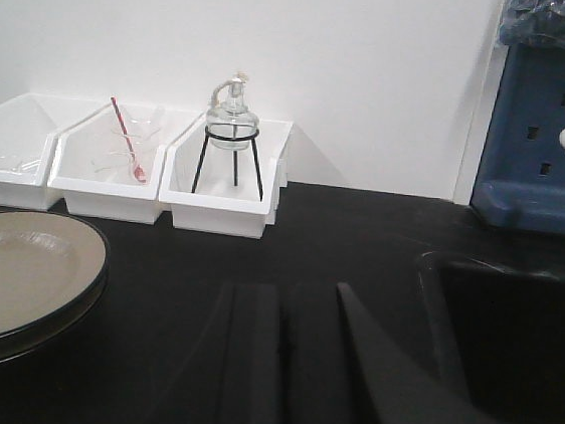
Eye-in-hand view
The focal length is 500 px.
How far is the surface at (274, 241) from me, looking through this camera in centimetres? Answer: Approx. 72cm
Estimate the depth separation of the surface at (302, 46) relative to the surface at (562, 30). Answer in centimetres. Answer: Approx. 15cm
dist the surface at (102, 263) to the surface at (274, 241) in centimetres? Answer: Approx. 26cm
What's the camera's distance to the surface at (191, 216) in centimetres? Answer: Approx. 71cm
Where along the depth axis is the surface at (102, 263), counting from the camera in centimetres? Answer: Approx. 52cm
